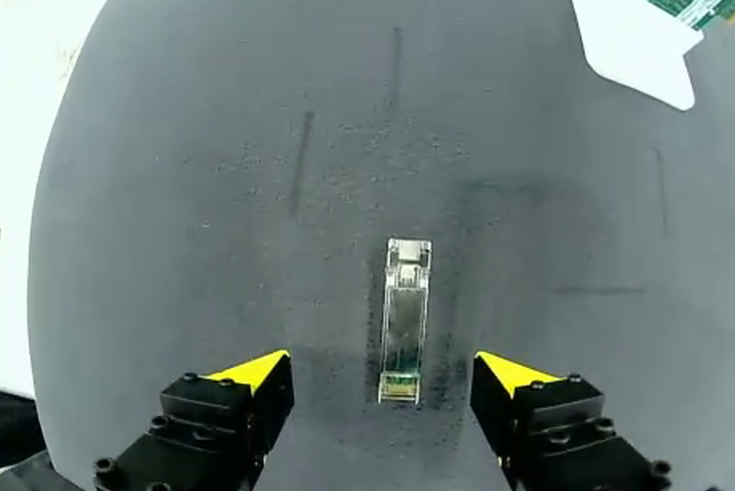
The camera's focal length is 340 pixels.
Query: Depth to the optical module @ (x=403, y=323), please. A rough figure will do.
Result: 11 centimeters
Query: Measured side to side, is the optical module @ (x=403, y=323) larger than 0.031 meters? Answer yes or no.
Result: no
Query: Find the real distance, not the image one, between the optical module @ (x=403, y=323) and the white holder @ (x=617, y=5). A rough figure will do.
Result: 21 centimeters
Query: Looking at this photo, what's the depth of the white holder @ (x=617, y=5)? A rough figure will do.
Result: 13 centimeters
